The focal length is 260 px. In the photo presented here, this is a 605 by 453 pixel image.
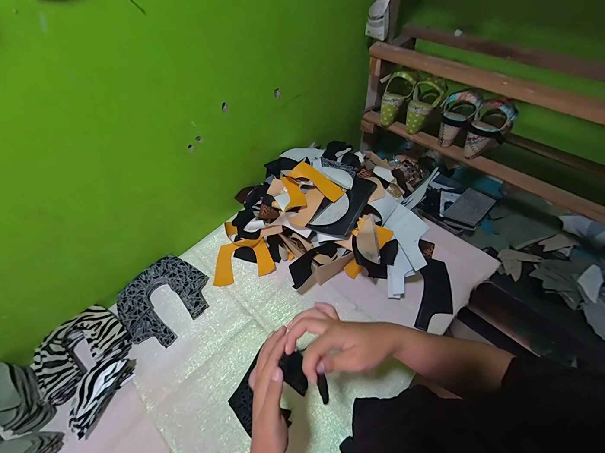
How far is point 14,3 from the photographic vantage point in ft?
0.979

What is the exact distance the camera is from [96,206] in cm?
49.6

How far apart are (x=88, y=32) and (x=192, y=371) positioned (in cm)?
61.3

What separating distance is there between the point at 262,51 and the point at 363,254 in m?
0.496

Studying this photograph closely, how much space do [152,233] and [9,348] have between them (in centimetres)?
35.2

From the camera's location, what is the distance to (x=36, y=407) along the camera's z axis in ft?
1.618

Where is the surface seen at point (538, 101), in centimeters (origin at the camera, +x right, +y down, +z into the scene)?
(49.4, -26.2, 53.9)

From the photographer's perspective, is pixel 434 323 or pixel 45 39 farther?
pixel 434 323

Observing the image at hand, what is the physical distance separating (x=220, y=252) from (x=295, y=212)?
25.8 cm

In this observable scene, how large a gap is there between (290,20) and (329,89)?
0.250m

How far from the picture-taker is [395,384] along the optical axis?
1.660 ft

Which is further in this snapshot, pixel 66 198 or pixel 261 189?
pixel 261 189

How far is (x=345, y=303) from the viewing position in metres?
0.614

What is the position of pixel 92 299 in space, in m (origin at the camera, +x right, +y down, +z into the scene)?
(-0.495, 0.172, 0.605)

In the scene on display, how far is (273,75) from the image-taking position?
0.613 m

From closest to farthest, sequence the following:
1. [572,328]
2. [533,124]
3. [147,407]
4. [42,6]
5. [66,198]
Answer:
[42,6] → [66,198] → [147,407] → [572,328] → [533,124]

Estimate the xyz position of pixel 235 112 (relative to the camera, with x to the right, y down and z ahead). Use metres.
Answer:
(-0.153, -0.262, 0.590)

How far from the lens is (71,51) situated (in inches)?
14.03

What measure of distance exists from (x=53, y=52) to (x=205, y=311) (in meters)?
0.526

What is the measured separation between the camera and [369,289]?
625 millimetres

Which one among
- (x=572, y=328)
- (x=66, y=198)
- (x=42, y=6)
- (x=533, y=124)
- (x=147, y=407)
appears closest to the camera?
(x=42, y=6)

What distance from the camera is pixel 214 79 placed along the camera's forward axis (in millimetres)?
513

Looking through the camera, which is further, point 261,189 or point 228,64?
point 261,189
